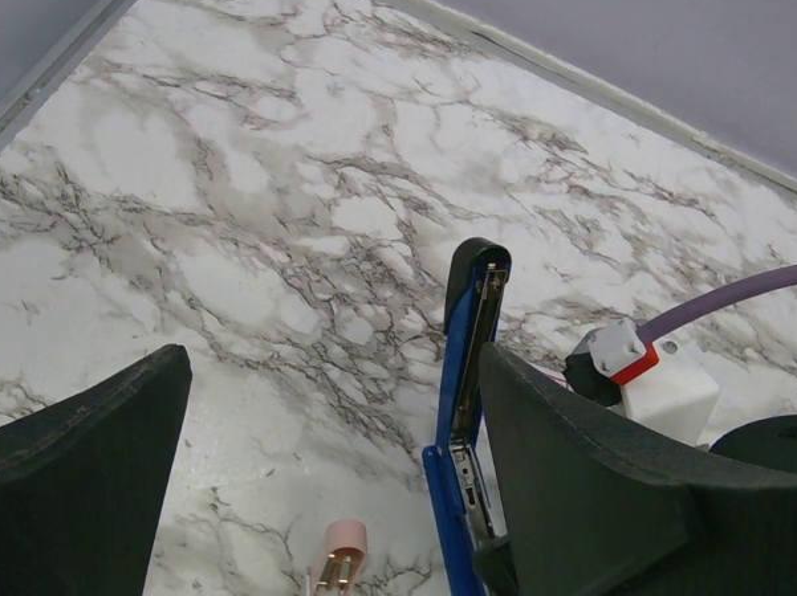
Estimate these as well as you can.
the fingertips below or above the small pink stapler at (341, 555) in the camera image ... above
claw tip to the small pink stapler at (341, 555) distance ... 19.1 cm
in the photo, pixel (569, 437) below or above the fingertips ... below
